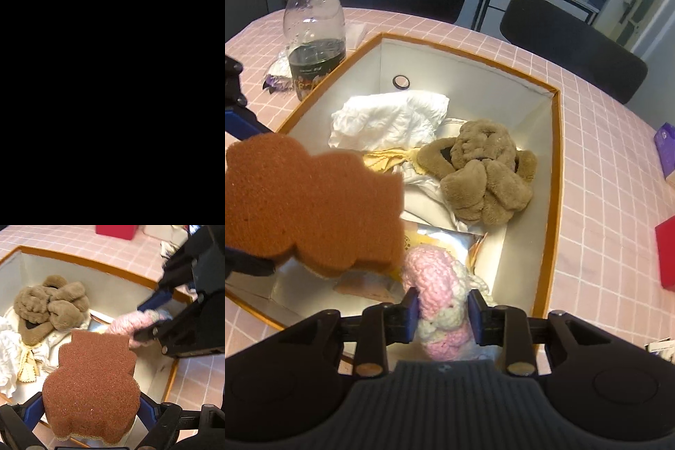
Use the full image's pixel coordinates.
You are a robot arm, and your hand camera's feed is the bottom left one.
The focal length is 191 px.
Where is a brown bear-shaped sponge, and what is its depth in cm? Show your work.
Position in the image: (91, 386)
Edges: (43, 383), (140, 390)
Size in the image = √((140 − 43)² + (390 − 383)²) = 97 px
Real size ≈ 6.9 cm
Depth = focal length × real size ÷ size in the image = 191 × 6.9 ÷ 97 = 13.6 cm
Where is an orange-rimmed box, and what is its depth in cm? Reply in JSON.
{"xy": [88, 260], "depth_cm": 25.3}
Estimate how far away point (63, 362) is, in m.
0.157
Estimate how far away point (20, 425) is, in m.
0.077
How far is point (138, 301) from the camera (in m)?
0.275
